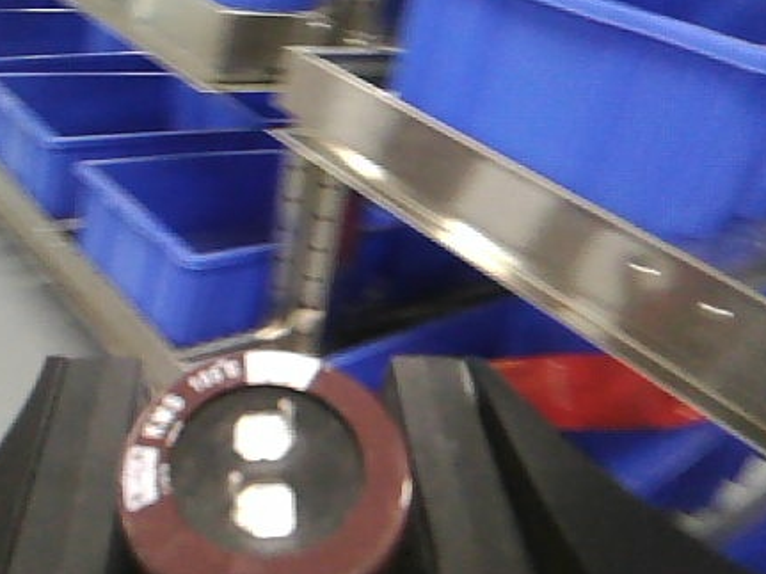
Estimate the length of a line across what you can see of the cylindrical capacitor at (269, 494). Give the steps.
Actual span ≈ 3.1 cm
Edge pixels: (119, 494), (411, 494)
Apparent span = 411 - 119 = 292 px
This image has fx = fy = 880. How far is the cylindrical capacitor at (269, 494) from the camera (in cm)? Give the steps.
Distance = focal length × actual span / apparent span = 880 × 3.1 / 292 = 9.3 cm
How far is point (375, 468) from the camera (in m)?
0.10
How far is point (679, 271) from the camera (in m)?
0.64
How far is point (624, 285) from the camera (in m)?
0.67
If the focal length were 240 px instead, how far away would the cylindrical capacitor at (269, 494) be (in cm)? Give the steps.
Distance = focal length × actual span / apparent span = 240 × 3.1 / 292 = 2.5 cm
